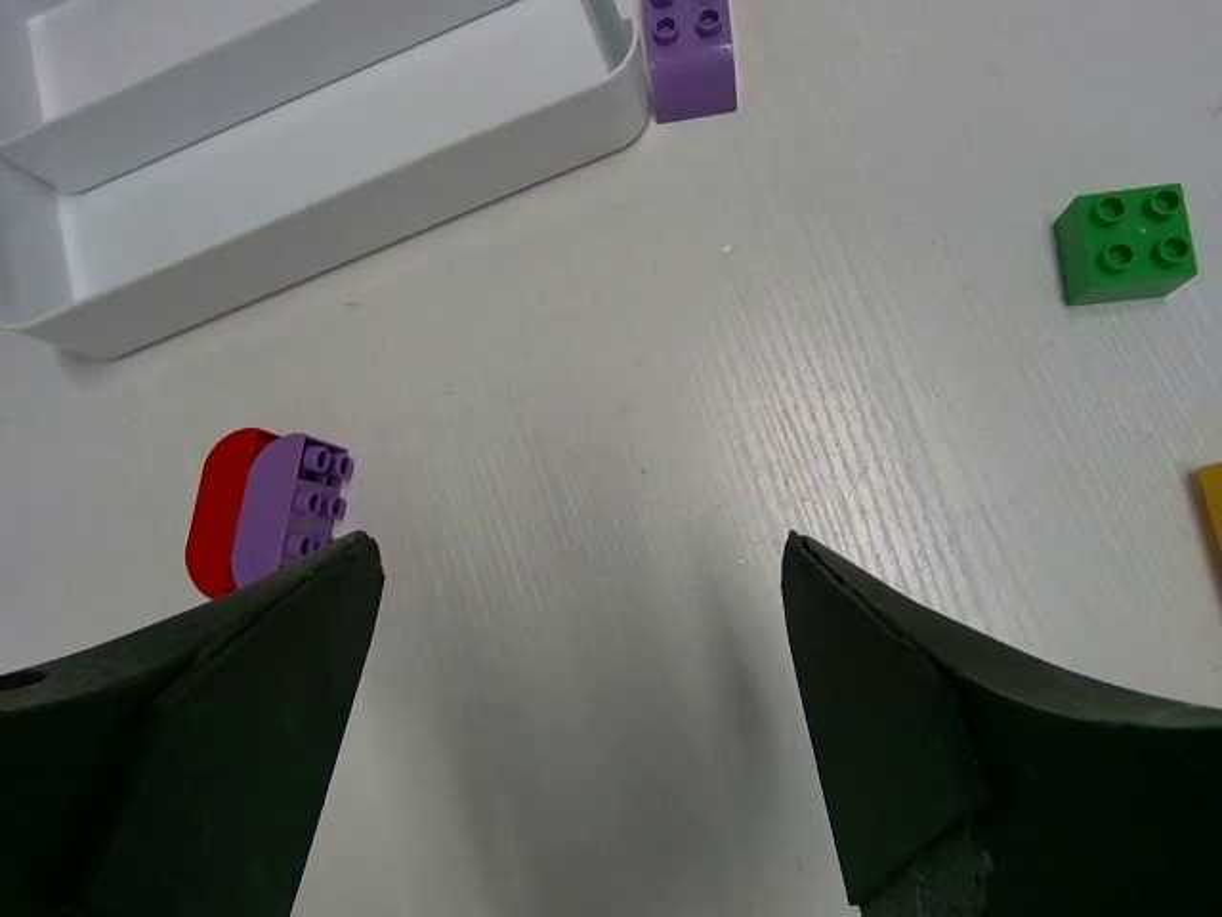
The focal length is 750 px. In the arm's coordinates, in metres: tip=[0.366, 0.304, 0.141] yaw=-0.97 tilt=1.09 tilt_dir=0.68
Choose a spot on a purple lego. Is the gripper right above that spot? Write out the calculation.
Purple lego: at (690, 37)
Spot straight below the gripper: (645, 583)
Gap right in the image ≈ 0.020 m
Gap up in the image ≈ 0.199 m
Image right, in the arm's axes = (cos(yaw), sin(yaw)) = (cos(-0.97), sin(-0.97)) = (0.565, -0.825)
Image up, in the arm's axes = (-sin(yaw), cos(yaw)) = (0.825, 0.565)
Move = gap right × image right + gap up × image up = 0.020 × (0.565, -0.825) + 0.199 × (0.825, 0.565) = (0.175, 0.096) m
New position = tip + move = (0.366, 0.304) + (0.175, 0.096) = (0.541, 0.400) m
Distance to move = √(0.175² + 0.096²) = 0.200 m
Lined up (within 0.02 m)? 0.200 ≥ 0.02, so no
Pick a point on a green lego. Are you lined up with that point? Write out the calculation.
Green lego: at (1121, 239)
Spot straight below the gripper: (645, 583)
Gap right in the image ≈ 0.158 m
Gap up in the image ≈ 0.108 m
Image right, in the arm's axes = (cos(yaw), sin(yaw)) = (cos(-0.97), sin(-0.97)) = (0.565, -0.825)
Image up, in the arm's axes = (-sin(yaw), cos(yaw)) = (0.825, 0.565)
Move = gap right × image right + gap up × image up = 0.158 × (0.565, -0.825) + 0.108 × (0.825, 0.565) = (0.178, -0.069) m
New position = tip + move = (0.366, 0.304) + (0.178, -0.069) = (0.544, 0.235) m
Distance to move = √(0.178² + (-0.069)²) = 0.191 m
Lined up (within 0.02 m)? 0.191 ≥ 0.02, so no
